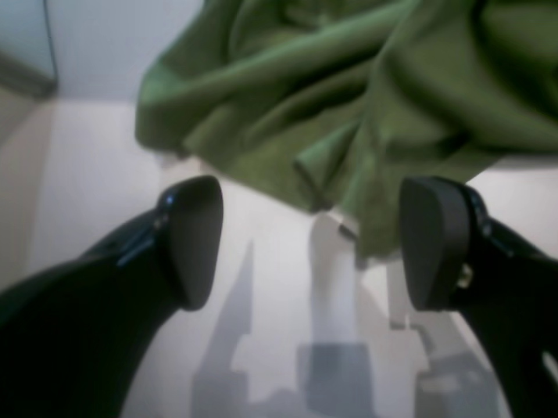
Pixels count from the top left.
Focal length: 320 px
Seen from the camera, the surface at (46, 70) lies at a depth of 24.6 cm.
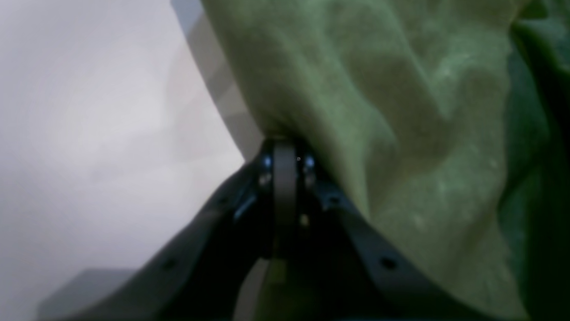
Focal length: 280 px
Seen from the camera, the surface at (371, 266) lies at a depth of 6.1 cm.
